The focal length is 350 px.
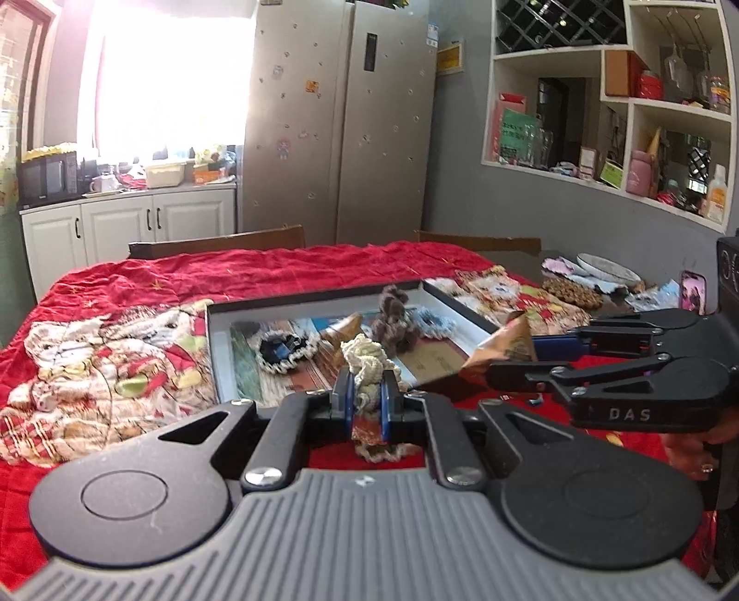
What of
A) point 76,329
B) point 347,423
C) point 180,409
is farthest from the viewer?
point 76,329

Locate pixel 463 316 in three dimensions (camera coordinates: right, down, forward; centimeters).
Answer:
(13.2, 3.1, 45.0)

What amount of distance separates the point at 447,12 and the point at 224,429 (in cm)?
208.6

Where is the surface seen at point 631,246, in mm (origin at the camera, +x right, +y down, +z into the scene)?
(803, -144, 806)

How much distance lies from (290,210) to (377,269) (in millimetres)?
954

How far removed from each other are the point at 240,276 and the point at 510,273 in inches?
20.77

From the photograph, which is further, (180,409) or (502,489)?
(180,409)

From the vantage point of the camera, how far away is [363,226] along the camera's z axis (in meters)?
1.649

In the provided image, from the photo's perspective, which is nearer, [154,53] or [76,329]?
[76,329]

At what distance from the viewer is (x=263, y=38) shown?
3.638ft

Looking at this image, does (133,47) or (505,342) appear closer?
(505,342)

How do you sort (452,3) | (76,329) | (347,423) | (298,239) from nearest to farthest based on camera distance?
(347,423)
(76,329)
(298,239)
(452,3)

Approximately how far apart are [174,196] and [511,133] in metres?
1.645

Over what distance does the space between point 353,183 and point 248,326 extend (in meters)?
1.270

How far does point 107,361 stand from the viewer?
31.0 centimetres

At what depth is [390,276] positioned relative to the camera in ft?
2.070

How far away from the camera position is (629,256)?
2.679 ft

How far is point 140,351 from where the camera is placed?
1.121 feet

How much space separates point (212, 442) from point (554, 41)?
1.496m

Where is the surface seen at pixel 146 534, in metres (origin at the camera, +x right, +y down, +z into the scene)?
(-0.036, 0.039, 0.037)

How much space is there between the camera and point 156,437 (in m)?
0.066

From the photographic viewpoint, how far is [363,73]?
4.419 feet

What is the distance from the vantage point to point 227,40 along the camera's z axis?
5.355 feet
